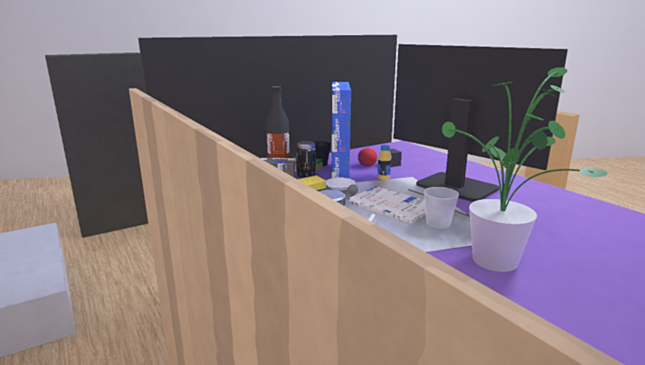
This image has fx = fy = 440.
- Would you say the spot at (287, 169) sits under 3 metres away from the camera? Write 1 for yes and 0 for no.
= 1
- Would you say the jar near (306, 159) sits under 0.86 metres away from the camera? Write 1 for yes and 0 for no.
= 0
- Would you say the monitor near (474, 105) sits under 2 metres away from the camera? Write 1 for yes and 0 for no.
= 1
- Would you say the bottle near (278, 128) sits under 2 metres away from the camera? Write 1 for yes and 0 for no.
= 1
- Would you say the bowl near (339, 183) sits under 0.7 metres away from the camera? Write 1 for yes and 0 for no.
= 0
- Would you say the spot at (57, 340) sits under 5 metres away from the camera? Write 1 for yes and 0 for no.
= 1
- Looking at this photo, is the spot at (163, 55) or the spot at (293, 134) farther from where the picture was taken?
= spot at (293, 134)
